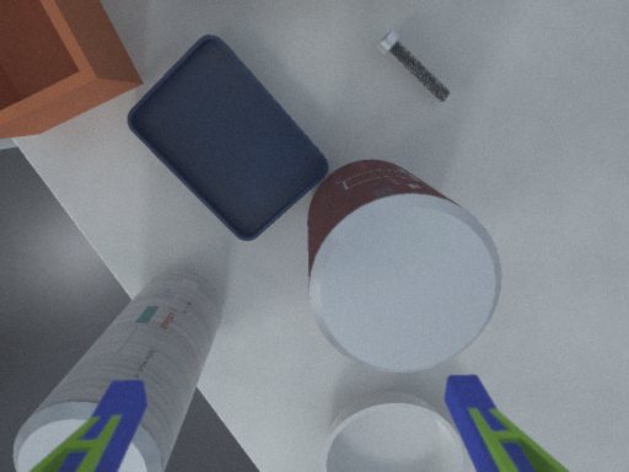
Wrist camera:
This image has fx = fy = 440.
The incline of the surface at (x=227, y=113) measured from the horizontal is 0°.
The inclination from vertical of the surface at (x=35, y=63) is 90°.
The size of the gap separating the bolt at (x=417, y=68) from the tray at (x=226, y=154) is 5.9 cm.
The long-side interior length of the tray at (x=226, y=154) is 9.4 cm.
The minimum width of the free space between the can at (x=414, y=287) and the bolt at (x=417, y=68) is 4.1 cm.
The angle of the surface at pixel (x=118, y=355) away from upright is 0°.
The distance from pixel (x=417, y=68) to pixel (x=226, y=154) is 11.6 cm.
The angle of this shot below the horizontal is 73°.
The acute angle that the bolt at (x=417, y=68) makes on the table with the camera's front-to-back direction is 45°.
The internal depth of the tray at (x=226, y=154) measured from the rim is 0.9 cm.
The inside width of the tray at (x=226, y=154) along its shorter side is 6.6 cm.
